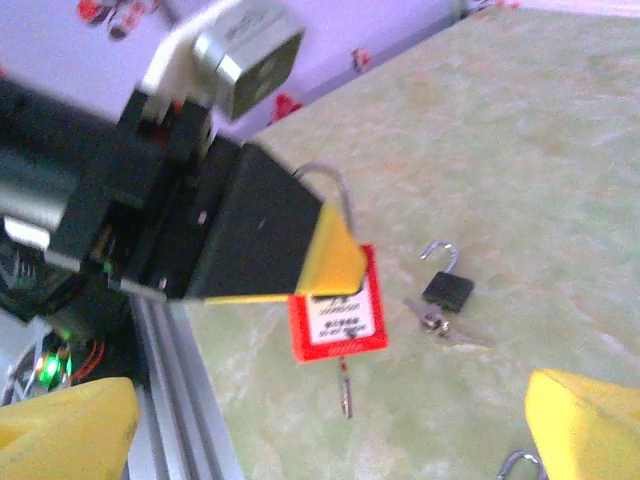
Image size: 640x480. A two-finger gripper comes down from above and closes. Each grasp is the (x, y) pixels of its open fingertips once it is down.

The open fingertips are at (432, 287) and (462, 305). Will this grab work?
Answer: No

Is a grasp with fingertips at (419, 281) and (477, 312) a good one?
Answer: Yes

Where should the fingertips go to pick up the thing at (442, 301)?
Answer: [[413, 290], [474, 317]]

